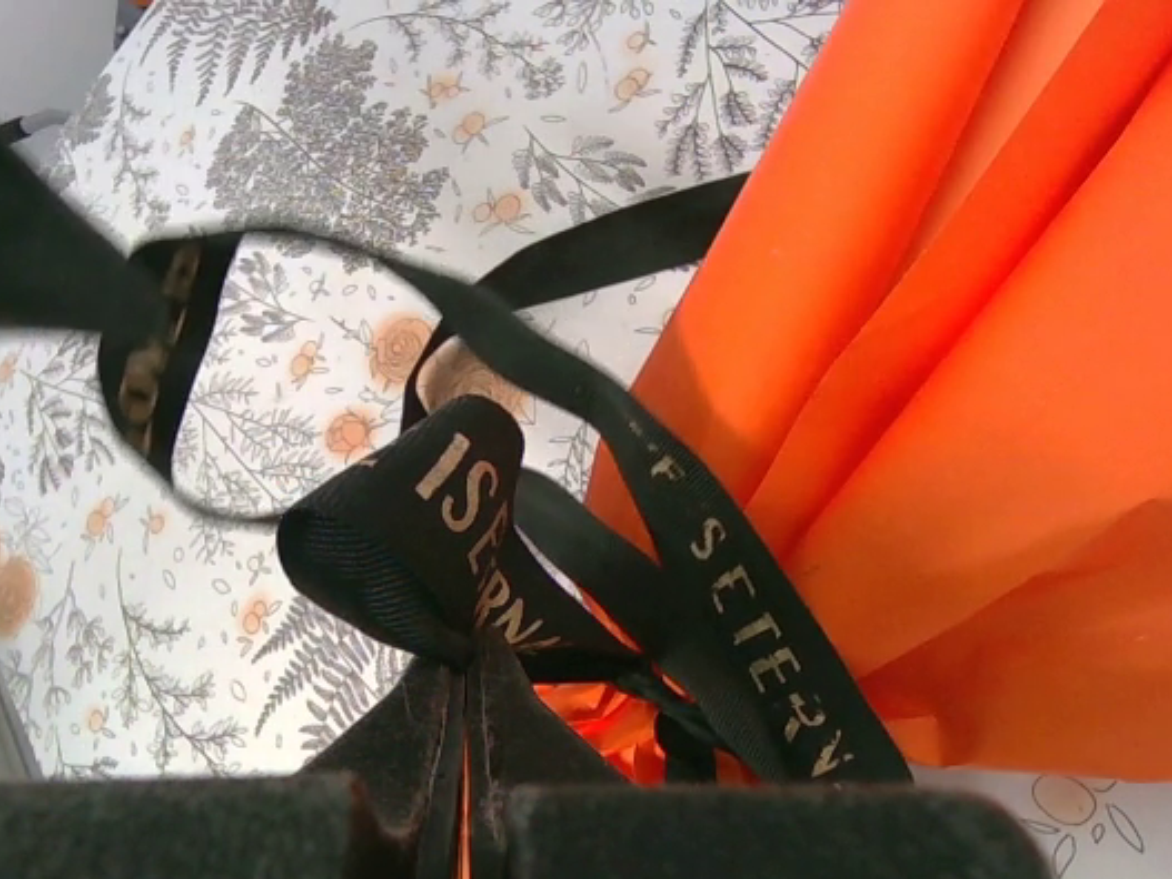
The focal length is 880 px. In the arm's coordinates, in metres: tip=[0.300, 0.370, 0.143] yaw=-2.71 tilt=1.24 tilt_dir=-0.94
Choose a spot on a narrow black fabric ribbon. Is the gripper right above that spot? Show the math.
Narrow black fabric ribbon: pixel (735, 635)
Where the gripper would land: (470, 643)
Error right in the image ≈ 0.034 m
Error up in the image ≈ 0.007 m
Image right, in the arm's axes = (cos(yaw), sin(yaw)) = (cos(-2.71), sin(-2.71)) = (-0.908, -0.418)
Image up, in the arm's axes = (-sin(yaw), cos(yaw)) = (0.418, -0.908)
Move = error right × image right + error up × image up = 0.034 × (-0.908, -0.418) + 0.007 × (0.418, -0.908) = (-0.028, -0.021) m
Goal = tip + move = (0.300, 0.370) + (-0.028, -0.021) = (0.272, 0.349) m
Distance to move = √((-0.028)² + (-0.021)²) = 0.035 m
Lined up (within 0.02 m)? 0.035 ≥ 0.02, so no
